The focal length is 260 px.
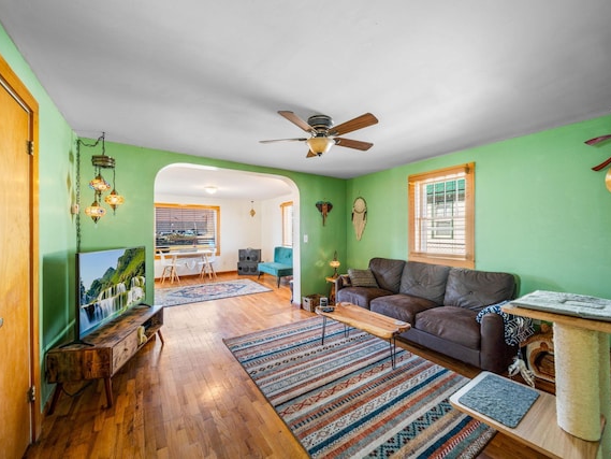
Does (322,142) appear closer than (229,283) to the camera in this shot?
Yes

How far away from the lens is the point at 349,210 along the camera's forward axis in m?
5.36

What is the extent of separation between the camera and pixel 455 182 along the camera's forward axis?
11.9ft

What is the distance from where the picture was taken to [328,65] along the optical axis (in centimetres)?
168

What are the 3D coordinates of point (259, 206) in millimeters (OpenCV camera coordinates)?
(-1578, -776, 8988)

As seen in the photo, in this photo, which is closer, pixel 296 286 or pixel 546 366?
pixel 546 366

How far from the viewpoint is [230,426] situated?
1871 mm

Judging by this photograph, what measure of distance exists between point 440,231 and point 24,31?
436cm

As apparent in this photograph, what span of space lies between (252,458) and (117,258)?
218cm

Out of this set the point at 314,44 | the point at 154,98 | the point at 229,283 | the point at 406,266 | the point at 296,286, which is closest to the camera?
the point at 314,44

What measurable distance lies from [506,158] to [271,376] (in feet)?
11.6

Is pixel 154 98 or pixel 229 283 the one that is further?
pixel 229 283

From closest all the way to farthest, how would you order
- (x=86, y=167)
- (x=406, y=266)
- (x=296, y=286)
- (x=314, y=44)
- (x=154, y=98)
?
(x=314, y=44) < (x=154, y=98) < (x=86, y=167) < (x=406, y=266) < (x=296, y=286)

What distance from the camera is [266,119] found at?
8.16ft

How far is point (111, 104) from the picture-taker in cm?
223

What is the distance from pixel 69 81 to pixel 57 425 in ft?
8.08

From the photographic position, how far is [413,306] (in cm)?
320

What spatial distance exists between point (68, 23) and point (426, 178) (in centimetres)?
401

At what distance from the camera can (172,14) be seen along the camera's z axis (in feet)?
4.23

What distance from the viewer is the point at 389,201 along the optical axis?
4.49m

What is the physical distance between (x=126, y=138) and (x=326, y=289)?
12.9 feet

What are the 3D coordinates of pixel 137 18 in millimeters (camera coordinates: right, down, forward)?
(-840, -1057, 1317)

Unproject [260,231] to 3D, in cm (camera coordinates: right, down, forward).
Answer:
(-154, 7, 900)
